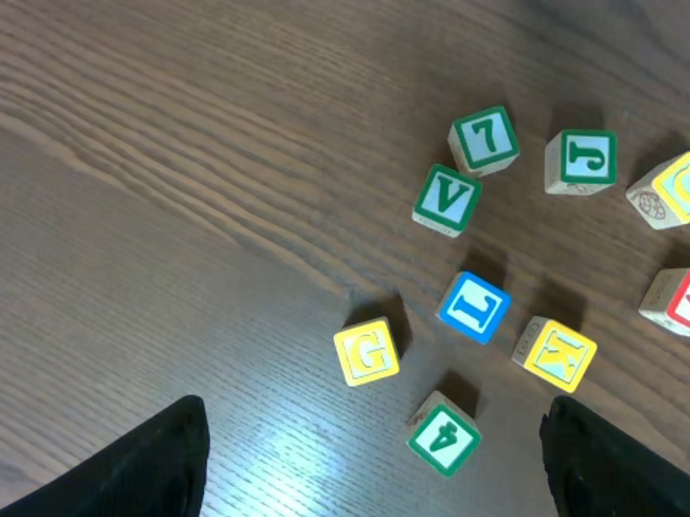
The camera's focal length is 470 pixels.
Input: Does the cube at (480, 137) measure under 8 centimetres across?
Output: Yes.
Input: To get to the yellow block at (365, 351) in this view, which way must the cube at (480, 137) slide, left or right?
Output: Left.
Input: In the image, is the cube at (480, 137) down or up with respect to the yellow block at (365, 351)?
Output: Up.
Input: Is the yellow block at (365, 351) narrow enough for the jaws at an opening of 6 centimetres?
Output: Yes.
